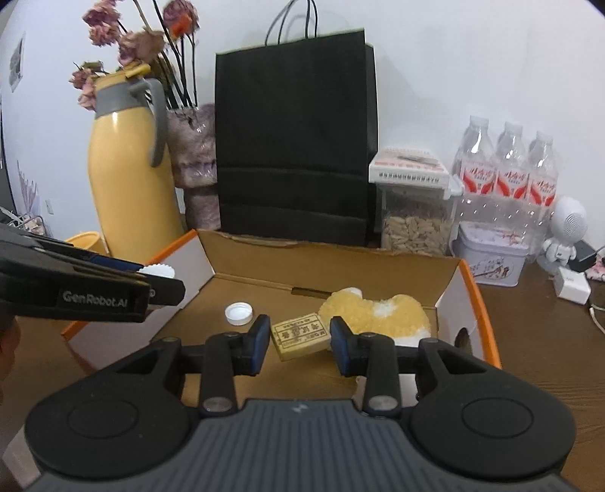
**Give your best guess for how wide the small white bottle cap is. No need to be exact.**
around 3 cm

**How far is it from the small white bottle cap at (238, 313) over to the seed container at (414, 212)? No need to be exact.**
around 25 cm

